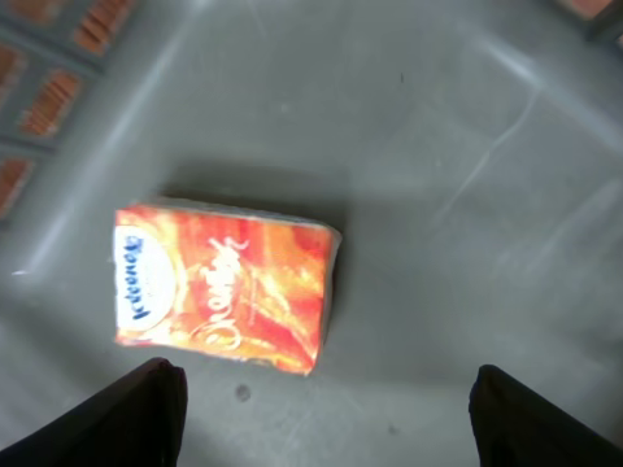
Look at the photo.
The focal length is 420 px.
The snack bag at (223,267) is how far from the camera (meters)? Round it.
0.14 m

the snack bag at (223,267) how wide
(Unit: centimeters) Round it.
5 cm

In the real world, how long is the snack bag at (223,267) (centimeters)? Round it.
7 cm

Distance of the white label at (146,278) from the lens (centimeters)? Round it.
14 cm

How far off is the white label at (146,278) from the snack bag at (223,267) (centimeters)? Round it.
3 cm

